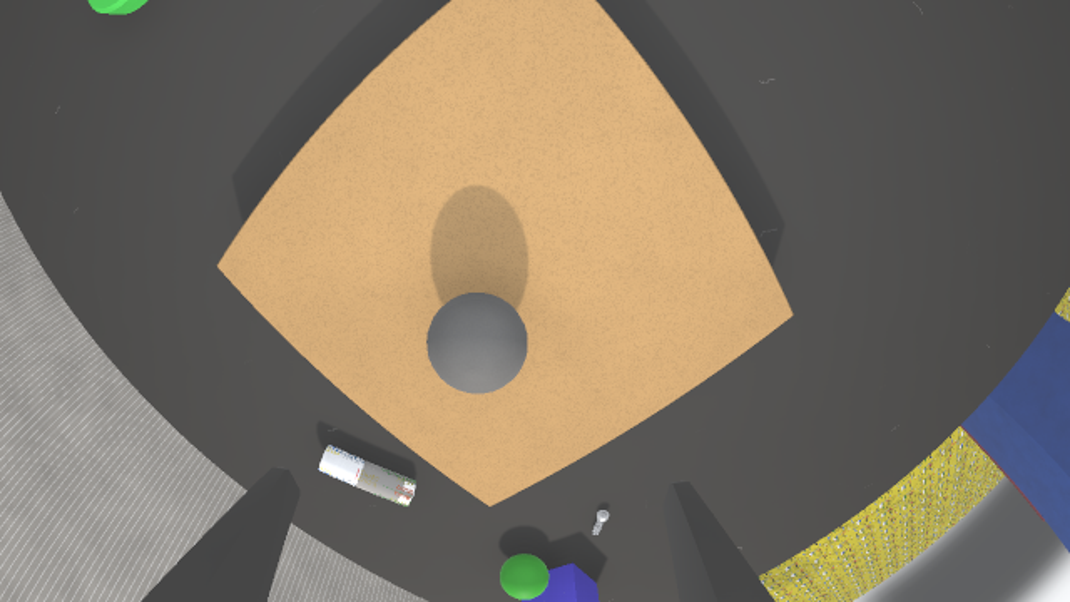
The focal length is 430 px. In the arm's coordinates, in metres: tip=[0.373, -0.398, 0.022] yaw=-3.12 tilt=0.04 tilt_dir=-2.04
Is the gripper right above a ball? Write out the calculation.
Ball: pixel (477, 343)
Spot straight below the gripper: (487, 353)
Offset right in the picture ~ -0.004 m
Offset up in the picture ~ 0.004 m
Picture right, in the arm's axes = (cos(yaw), sin(yaw)) = (cos(-3.12), sin(-3.12)) = (-1.000, -0.022)
Picture up, in the arm's axes = (-sin(yaw), cos(yaw)) = (0.022, -1.000)
Move = offset right * picture right + offset up * picture up = -0.004 * (-1.000, -0.022) + 0.004 * (0.022, -1.000) = (0.004, -0.004) m
Goal = tip + move = (0.373, -0.398) + (0.004, -0.004) = (0.377, -0.402) m
Distance to move = sqrt(0.004**2 + (-0.004)**2) = 0.006 m
Lined up (within 0.02 m)? 0.006 < 0.02, so yes
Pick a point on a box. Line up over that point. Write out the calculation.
Box: pixel (522, 213)
Spot straight below the gripper: (487, 353)
Offset right in the picture ~ 0.013 m
Offset up in the picture ~ 0.044 m
Picture right, in the arm's axes = (cos(yaw), sin(yaw)) = (cos(-3.12), sin(-3.12)) = (-1.000, -0.022)
Picture up, in the arm's axes = (-sin(yaw), cos(yaw)) = (0.022, -1.000)
Move = offset right * picture right + offset up * picture up = 0.013 * (-1.000, -0.022) + 0.044 * (0.022, -1.000) = (-0.012, -0.044) m
Goal = tip + move = (0.373, -0.398) + (-0.012, -0.044) = (0.361, -0.442) m
Distance to move = sqrt((-0.012)**2 + (-0.044)**2) = 0.046 m
Lined up before the move (within 0.02 m)? 0.046 >= 0.02, so no
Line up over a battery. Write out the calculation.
Battery: pixel (366, 475)
Spot straight below the gripper: (487, 353)
Offset right in the picture ~ -0.098 m
Offset up in the picture ~ -0.140 m
Picture right, in the arm's axes = (cos(yaw), sin(yaw)) = (cos(-3.12), sin(-3.12)) = (-1.000, -0.022)
Picture up, in the arm's axes = (-sin(yaw), cos(yaw)) = (0.022, -1.000)
Move = offset right * picture right + offset up * picture up = -0.098 * (-1.000, -0.022) + (-0.140) * (0.022, -1.000) = (0.095, 0.142) m
Goal = tip + move = (0.373, -0.398) + (0.095, 0.142) = (0.468, -0.256) m
Distance to move = sqrt(0.095**2 + 0.142**2) = 0.171 m
Lined up before the move (within 0.02 m)? 0.171 >= 0.02, so no
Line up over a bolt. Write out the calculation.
Bolt: pixel (599, 520)
Spot straight below the gripper: (487, 353)
Offset right in the picture ~ 0.072 m
Offset up in the picture ~ -0.203 m
Picture right, in the arm's axes = (cos(yaw), sin(yaw)) = (cos(-3.12), sin(-3.12)) = (-1.000, -0.022)
Picture up, in the arm's axes = (-sin(yaw), cos(yaw)) = (0.022, -1.000)
Move = offset right * picture right + offset up * picture up = 0.072 * (-1.000, -0.022) + (-0.203) * (0.022, -1.000) = (-0.076, 0.201) m
Goal = tip + move = (0.373, -0.398) + (-0.076, 0.201) = (0.297, -0.197) m
Distance to move = sqrt((-0.076)**2 + 0.201**2) = 0.215 m
Lined up before the move (within 0.02 m)? 0.215 >= 0.02, so no
